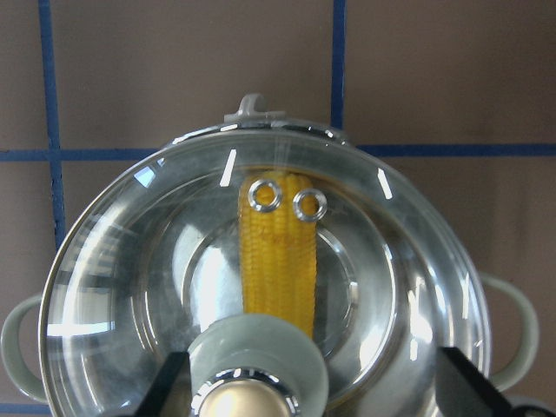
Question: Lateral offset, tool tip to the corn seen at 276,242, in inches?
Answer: My estimate is 0.6 in to the left.

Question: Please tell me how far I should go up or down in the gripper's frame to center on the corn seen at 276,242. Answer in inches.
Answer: It's 1.2 in up.

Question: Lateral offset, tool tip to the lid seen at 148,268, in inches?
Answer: My estimate is 4.0 in to the left.

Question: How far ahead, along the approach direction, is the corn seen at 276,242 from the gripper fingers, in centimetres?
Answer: Close to 9.0 cm.

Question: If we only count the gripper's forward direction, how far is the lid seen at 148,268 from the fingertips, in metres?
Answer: Estimated 0.115 m.

